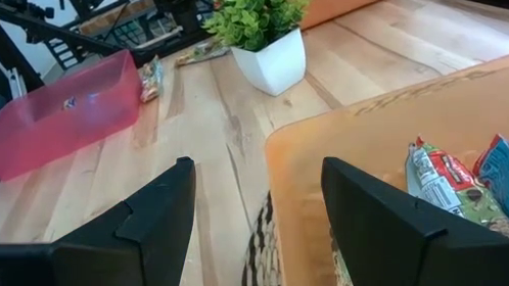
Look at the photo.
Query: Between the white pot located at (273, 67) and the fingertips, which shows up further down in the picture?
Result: The fingertips are further down in the picture.
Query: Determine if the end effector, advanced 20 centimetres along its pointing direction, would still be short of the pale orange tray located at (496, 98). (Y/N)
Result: N
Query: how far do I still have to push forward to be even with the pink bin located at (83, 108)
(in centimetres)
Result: 35.0 centimetres or so.
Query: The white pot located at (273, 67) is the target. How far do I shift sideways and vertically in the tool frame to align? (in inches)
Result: The gripper should go 1.4 inches to the right and 1.1 inches down.
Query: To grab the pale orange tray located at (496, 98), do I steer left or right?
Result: Looks like right.
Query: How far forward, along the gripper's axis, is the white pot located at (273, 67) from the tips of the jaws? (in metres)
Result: 0.288 metres in the pointing direction.
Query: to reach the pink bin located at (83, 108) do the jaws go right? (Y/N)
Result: N
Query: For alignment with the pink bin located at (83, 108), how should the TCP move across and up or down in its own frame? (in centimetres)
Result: The alignment correction needed for the pink bin located at (83, 108) in the gripper frame is 22.6 centimetres to the left and 9.9 centimetres down.
